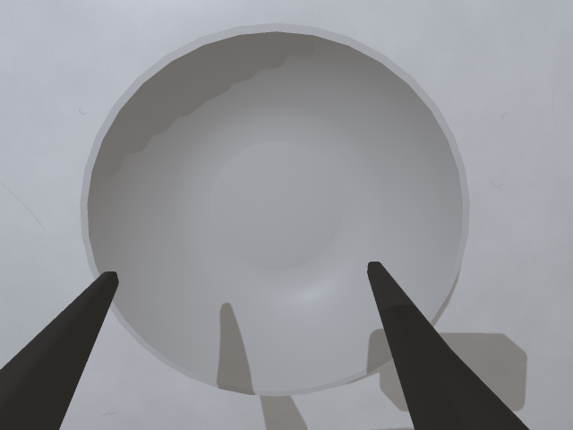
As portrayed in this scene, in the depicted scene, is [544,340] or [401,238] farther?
[544,340]

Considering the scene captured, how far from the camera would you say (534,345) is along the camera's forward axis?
251 millimetres

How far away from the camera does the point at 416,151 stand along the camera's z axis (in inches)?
7.29

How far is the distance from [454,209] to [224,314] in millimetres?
129

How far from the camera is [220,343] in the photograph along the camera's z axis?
21.0cm

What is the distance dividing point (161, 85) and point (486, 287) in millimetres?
209

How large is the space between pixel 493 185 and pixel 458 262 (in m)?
0.066

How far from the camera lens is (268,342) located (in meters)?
0.216

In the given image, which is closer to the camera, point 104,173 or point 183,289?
point 104,173

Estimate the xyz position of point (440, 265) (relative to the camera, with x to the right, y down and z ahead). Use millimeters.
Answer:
(72, 24, 190)

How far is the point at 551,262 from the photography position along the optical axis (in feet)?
0.773

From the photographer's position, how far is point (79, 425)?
0.848 ft

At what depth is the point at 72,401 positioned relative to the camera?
25.3cm

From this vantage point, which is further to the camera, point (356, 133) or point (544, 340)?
point (544, 340)

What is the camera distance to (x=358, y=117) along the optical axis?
0.193m

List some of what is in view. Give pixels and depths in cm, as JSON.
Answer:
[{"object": "bowl", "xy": [272, 206], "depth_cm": 21.8}]

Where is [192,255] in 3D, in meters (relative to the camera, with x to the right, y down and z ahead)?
(-0.051, 0.022, 0.219)

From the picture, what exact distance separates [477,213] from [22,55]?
25.1cm
